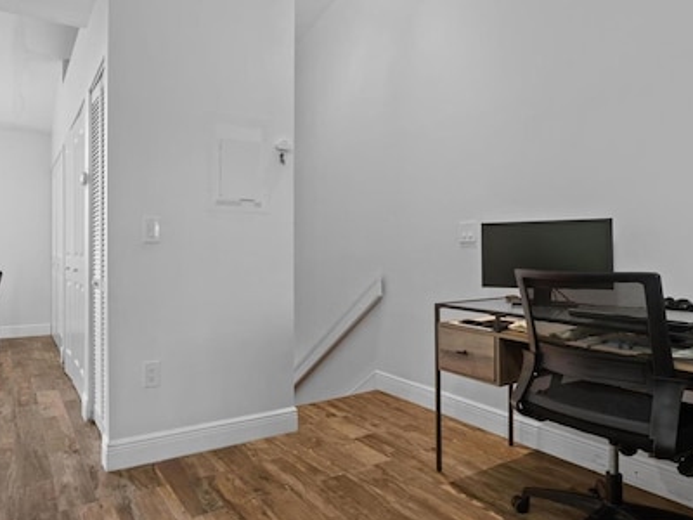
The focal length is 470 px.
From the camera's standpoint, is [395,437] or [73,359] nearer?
[395,437]

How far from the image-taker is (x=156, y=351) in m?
2.33

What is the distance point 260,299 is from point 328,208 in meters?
1.72

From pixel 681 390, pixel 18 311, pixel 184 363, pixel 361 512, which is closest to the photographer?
pixel 681 390

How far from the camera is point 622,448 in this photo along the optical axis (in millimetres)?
1779

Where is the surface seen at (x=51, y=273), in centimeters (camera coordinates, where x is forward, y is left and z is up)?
(577, 395, -17)

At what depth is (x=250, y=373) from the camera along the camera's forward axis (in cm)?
266

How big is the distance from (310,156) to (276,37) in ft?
5.61

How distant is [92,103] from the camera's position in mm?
2719

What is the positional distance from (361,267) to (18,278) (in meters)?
4.78

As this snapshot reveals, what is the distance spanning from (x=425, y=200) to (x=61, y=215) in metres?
3.55

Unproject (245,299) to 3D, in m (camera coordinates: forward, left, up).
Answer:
(2.65, 0.59, -0.22)

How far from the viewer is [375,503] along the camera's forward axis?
81.3 inches

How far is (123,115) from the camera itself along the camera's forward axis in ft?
7.28

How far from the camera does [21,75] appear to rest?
4.17 meters

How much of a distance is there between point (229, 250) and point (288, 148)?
2.35 ft

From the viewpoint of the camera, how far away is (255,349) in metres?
2.68

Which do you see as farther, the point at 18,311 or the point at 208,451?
the point at 18,311

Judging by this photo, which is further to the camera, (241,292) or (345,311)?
(345,311)

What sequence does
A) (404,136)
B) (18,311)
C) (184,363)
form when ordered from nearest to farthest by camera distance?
(184,363)
(404,136)
(18,311)

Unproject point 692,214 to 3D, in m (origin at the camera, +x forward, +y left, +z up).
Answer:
(2.24, -1.41, 0.19)

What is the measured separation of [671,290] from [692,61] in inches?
37.8

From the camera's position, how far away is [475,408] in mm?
3043
